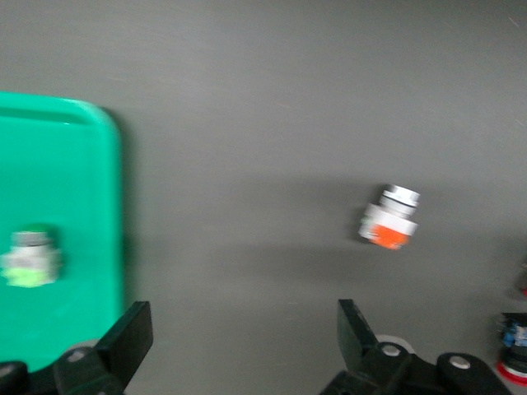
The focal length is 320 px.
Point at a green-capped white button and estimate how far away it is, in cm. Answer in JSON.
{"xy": [29, 259], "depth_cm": 32.6}
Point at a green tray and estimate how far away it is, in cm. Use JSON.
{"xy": [74, 140], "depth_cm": 32.5}
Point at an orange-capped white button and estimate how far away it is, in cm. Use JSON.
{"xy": [389, 218], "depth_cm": 32.2}
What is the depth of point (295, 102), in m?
0.32
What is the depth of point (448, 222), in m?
0.35
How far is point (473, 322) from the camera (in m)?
0.38
